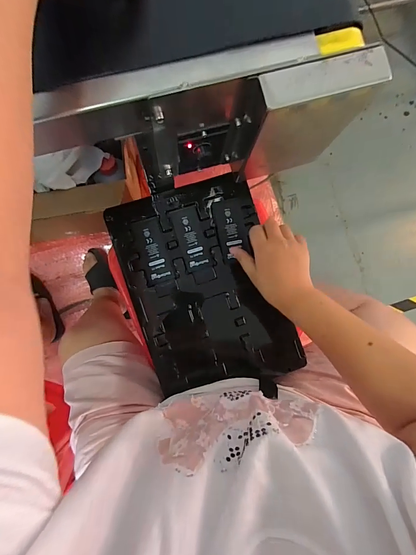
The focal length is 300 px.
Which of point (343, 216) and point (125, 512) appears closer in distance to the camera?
point (125, 512)

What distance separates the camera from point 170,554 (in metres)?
0.143

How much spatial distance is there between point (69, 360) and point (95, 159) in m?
0.475

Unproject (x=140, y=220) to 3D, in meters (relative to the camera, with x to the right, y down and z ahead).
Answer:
(-0.103, -0.086, 0.458)

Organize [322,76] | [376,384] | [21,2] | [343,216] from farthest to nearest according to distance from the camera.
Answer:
[343,216] → [376,384] → [322,76] → [21,2]

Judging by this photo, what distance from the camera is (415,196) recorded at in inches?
43.57

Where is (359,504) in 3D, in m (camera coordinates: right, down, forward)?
(0.091, 0.137, 0.172)

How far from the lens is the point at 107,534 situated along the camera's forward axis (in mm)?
158

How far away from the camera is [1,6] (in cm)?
16.4

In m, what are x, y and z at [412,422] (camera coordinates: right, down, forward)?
(0.196, 0.140, 0.278)

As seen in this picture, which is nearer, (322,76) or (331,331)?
(322,76)

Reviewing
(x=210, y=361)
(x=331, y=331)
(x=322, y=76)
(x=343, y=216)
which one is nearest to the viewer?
(x=322, y=76)

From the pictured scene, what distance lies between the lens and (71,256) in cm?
95.4

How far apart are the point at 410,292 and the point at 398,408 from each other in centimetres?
96.8

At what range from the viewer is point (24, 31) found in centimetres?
18.3

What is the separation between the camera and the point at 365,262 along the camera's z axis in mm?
1063

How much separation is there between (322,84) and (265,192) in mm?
795

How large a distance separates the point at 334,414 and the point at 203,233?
12.40 inches

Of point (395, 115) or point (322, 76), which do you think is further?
point (395, 115)

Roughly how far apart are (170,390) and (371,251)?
3.061 feet

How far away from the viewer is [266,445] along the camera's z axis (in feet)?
0.639

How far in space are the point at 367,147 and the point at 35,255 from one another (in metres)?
1.205

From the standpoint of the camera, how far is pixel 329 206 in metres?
1.078
